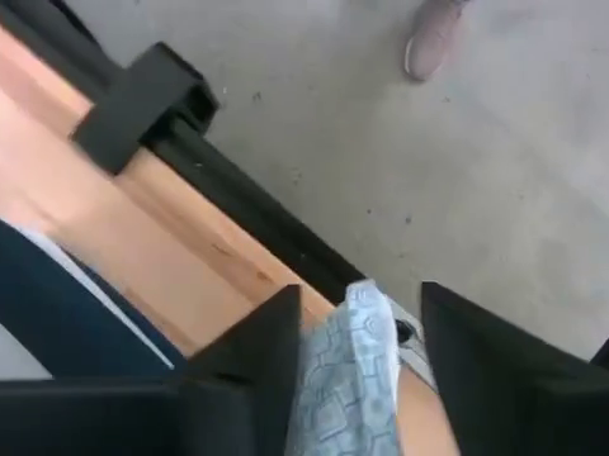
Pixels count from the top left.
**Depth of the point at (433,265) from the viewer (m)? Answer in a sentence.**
The point at (433,265) sits 1.04 m from the camera.

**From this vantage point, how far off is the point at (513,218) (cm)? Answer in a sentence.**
The camera is separated from the point at (513,218) by 104 cm.

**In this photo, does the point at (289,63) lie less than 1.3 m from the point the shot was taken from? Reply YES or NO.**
YES

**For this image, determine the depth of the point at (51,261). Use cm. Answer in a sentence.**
Relative to the camera, the point at (51,261) sits at a depth of 18 cm.

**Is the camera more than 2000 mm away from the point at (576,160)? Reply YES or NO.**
NO

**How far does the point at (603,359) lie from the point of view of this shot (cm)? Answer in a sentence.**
The point at (603,359) appears at a camera distance of 19 cm.

